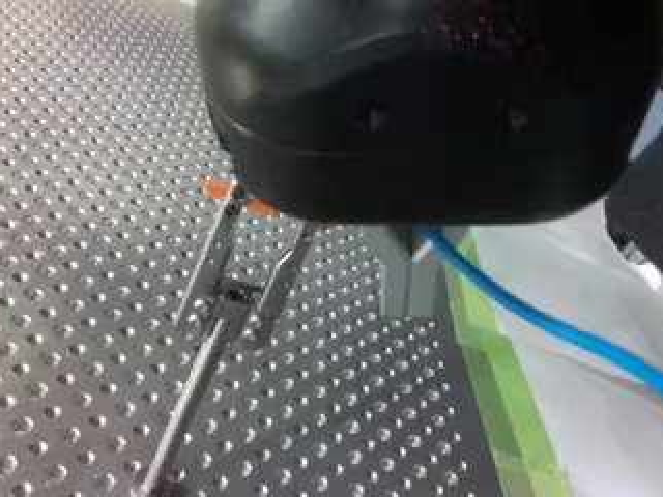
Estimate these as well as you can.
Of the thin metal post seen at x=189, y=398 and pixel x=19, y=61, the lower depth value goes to the thin metal post seen at x=189, y=398.
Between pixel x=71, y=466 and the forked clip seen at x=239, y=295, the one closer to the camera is the forked clip seen at x=239, y=295.
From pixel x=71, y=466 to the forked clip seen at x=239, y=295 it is 5.0 inches.
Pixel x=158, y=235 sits 16.4 inches from the camera.
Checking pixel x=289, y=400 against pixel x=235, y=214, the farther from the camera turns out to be pixel x=289, y=400.
